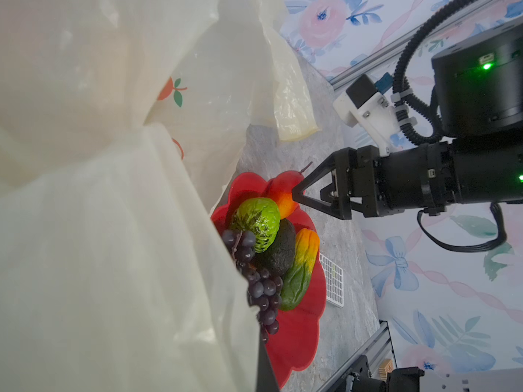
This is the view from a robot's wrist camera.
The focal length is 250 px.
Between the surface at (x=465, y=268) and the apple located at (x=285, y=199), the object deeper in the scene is the surface at (x=465, y=268).
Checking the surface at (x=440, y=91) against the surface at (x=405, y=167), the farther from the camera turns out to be the surface at (x=405, y=167).
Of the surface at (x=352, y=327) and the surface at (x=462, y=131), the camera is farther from the surface at (x=352, y=327).
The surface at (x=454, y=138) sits 21.0 centimetres from the camera.
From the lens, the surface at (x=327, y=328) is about 48.7 centimetres away.
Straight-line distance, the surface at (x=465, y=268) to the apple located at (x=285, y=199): 57.4 centimetres.
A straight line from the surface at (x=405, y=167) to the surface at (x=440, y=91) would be 6.6 centimetres long.
